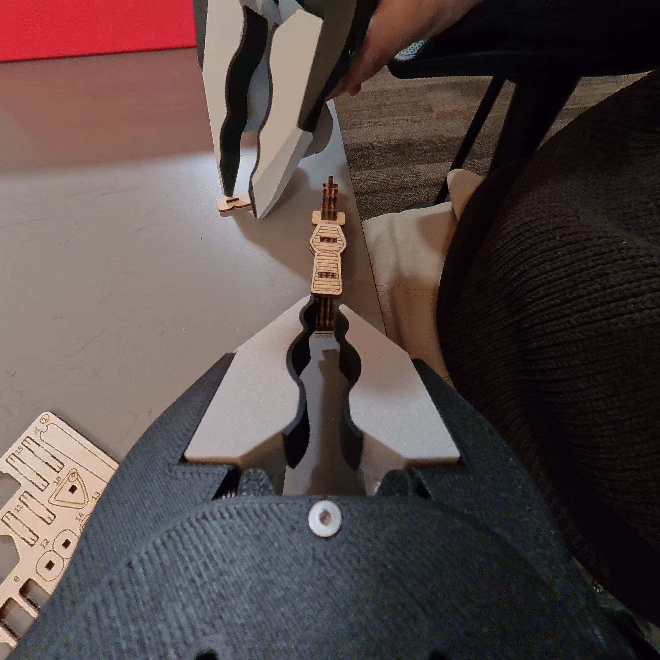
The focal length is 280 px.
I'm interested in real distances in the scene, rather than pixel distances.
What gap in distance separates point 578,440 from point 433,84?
1773 millimetres

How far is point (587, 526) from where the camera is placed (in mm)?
163

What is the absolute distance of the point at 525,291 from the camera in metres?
0.16

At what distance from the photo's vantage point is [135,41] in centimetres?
25.0

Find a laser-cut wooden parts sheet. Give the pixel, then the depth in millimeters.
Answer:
[35,500], 137 millimeters

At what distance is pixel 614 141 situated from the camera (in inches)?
7.19

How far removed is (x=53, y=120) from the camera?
0.749 feet

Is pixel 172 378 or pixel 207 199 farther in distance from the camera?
pixel 207 199

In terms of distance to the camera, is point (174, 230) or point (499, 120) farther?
point (499, 120)

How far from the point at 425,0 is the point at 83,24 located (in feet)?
0.94

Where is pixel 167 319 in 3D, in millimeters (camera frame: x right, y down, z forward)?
(-101, -7, 172)

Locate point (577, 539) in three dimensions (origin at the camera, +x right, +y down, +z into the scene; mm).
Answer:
(151, 128, 169)

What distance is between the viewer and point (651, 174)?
0.532 ft

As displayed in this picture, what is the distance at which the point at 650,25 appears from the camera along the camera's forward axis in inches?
8.43

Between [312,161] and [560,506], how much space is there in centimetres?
29.0

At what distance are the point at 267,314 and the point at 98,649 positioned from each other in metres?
0.15

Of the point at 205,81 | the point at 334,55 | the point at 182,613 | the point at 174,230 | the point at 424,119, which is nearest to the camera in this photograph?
the point at 182,613

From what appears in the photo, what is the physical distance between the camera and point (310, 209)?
7.94 inches

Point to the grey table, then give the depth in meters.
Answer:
(107, 250), 0.188 meters
